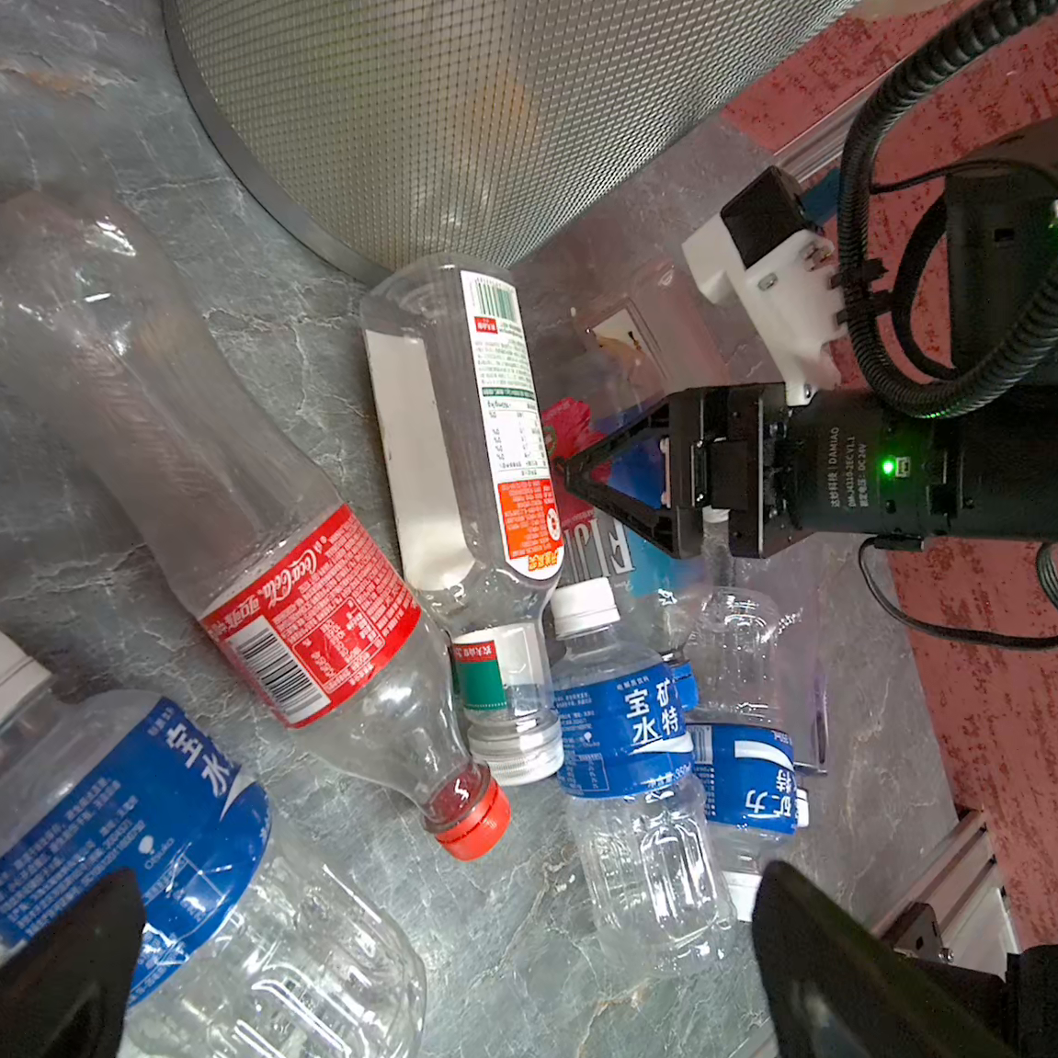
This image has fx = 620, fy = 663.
grip width for the blue-labelled bottle near (629, 779) (mm): 56
the blue-labelled bottle near (629, 779) range from camera (mm): 271
